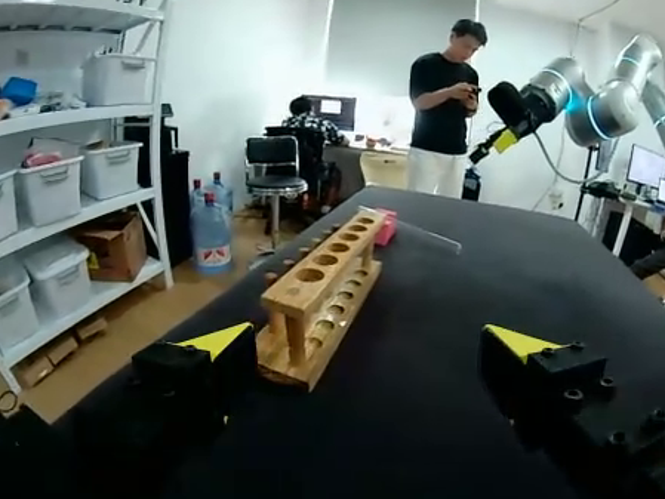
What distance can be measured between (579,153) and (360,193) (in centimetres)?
270.7

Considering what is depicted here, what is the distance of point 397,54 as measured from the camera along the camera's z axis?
97.31 inches

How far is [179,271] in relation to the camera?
1811mm

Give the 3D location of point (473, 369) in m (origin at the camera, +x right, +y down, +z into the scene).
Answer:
(0.129, 0.117, 0.259)

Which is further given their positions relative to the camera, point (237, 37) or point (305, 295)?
point (237, 37)

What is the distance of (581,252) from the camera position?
0.543 meters

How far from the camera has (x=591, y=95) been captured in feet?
1.375

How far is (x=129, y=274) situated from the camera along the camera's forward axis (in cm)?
132.1

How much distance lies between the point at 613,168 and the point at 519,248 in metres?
2.422

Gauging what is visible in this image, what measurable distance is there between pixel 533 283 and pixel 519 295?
6.1 centimetres

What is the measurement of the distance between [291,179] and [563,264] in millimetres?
1610

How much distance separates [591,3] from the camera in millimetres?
1226

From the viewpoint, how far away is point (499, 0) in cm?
183.0

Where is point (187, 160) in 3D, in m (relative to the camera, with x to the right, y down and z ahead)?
(-0.913, -0.521, 1.733)

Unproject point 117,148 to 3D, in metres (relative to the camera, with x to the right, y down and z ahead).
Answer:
(-0.982, -0.411, 1.108)

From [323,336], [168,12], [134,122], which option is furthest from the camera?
[134,122]

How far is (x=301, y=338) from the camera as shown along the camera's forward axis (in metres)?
0.236

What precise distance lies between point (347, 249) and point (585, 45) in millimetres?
3165

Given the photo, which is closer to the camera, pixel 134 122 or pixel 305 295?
pixel 305 295

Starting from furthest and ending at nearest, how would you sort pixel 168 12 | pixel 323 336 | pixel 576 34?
pixel 576 34 > pixel 168 12 > pixel 323 336

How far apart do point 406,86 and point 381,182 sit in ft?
3.591

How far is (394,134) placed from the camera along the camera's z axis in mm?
2778

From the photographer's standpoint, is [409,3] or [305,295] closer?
[305,295]
